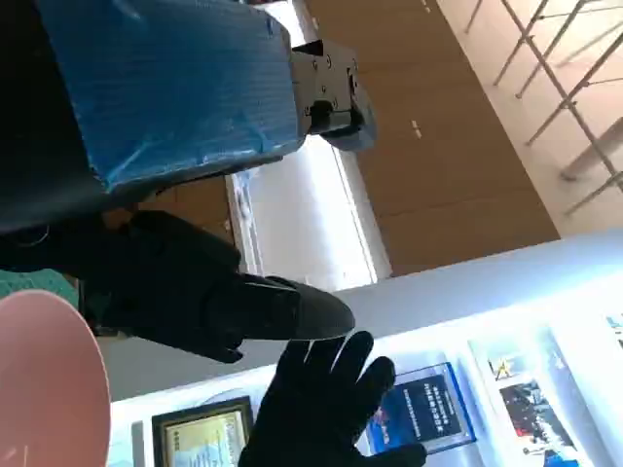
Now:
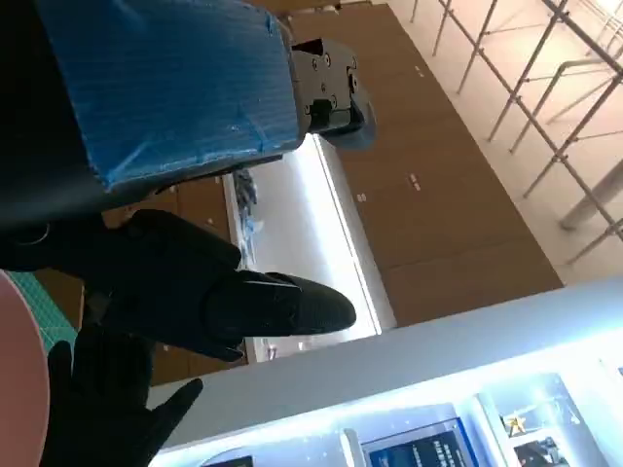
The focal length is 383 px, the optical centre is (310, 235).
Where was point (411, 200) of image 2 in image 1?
[411, 148]
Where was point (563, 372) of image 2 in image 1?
[553, 322]
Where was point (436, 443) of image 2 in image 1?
[426, 385]
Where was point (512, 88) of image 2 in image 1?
[524, 26]
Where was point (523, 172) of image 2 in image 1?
[528, 119]
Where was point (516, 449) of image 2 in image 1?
[501, 390]
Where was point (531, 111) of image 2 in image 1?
[543, 52]
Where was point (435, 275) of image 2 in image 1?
[432, 225]
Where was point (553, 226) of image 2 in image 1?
[554, 176]
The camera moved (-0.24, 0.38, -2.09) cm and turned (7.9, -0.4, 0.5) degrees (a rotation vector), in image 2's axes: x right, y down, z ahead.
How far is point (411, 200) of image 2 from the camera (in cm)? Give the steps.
In image 1: (411, 148)
Lens distortion: small
Without the rotation = (411, 148) rotated by (-7.9, 0.4, -0.5) degrees = (411, 201)
Parallax in y = 201 - 200 = 1 px, too small to triangulate
Depth by eye ≈ 200.8 cm
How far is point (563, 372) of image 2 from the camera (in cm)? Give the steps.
In image 1: (553, 322)
Lens distortion: small
Without the rotation = (553, 322) rotated by (-7.9, 0.4, -0.5) degrees = (568, 378)
Parallax in y = 378 - 372 = 6 px, too small to triangulate
Depth by eye ≈ 110.7 cm
